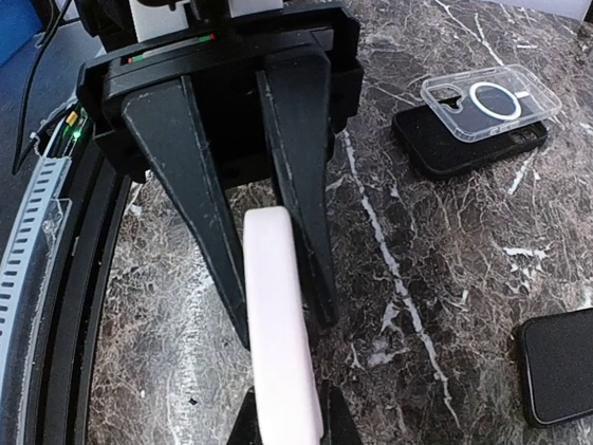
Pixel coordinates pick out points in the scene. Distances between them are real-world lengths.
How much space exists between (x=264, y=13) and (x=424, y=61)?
303mm

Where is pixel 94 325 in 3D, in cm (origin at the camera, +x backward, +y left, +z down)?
(-22.9, 14.7, 7.5)

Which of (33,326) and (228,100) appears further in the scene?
(33,326)

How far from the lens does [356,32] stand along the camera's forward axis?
116mm

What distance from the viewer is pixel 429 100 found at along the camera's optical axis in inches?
11.54

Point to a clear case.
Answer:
(492,100)

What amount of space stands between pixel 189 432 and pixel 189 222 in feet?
0.552

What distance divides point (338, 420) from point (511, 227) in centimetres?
24.1

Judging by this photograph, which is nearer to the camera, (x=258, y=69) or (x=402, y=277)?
(x=258, y=69)

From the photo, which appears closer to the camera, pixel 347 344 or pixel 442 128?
pixel 347 344

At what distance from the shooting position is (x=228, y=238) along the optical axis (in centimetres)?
9.2

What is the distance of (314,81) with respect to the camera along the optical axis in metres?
0.100

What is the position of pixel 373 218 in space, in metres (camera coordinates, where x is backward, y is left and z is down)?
(-0.261, -0.056, -0.003)

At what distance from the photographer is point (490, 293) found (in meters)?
0.225

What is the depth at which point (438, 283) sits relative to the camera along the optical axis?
0.232 meters

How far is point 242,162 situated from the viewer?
0.142 metres

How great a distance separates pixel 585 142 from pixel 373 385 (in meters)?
0.327

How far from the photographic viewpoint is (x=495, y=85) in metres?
0.311
